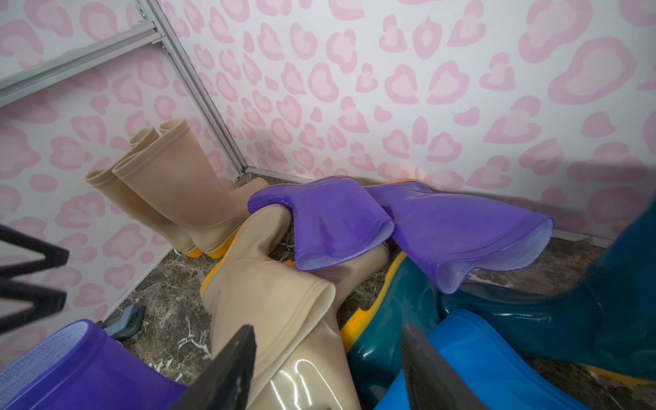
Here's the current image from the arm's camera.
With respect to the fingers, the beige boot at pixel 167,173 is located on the left.
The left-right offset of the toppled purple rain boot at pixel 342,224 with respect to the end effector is three centimetres right.
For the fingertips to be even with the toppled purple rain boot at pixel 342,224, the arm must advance twenty-nine centimetres.
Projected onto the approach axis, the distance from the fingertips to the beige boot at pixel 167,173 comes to thirty-two centimetres.
